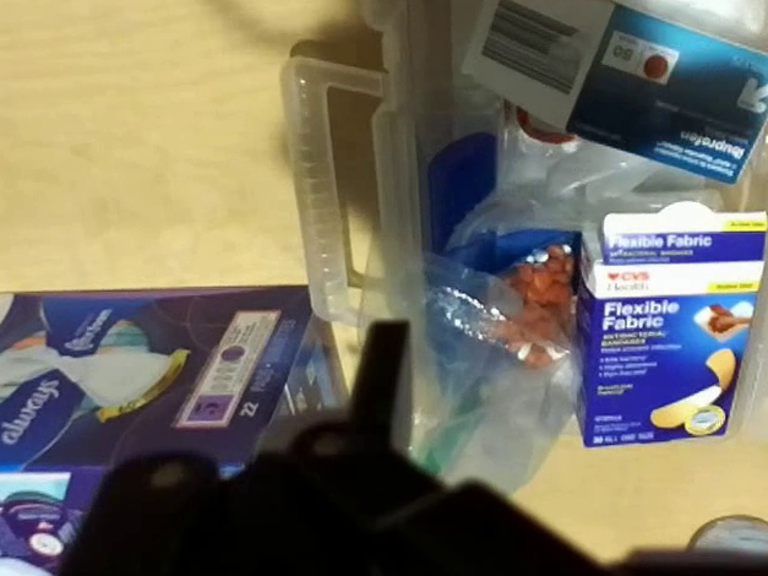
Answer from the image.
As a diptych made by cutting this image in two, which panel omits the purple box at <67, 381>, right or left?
right
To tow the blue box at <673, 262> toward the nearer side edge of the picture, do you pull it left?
no
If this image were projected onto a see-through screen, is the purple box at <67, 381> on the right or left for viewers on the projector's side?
left
